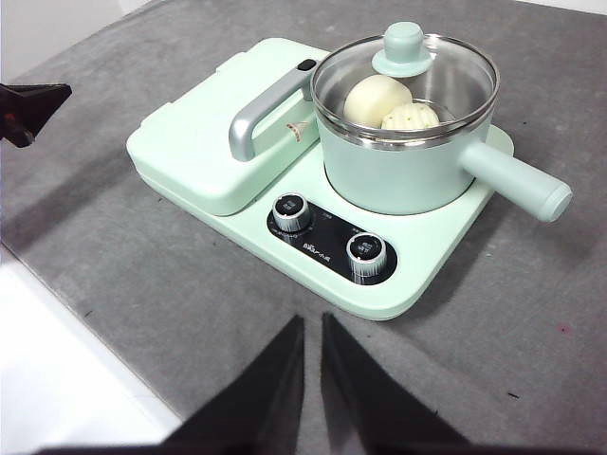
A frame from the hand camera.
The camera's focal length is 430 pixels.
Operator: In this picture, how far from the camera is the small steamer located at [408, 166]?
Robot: 34.2 cm
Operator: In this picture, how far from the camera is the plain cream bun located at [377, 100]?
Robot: 38.9 cm
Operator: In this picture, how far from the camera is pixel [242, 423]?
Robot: 7.1 cm
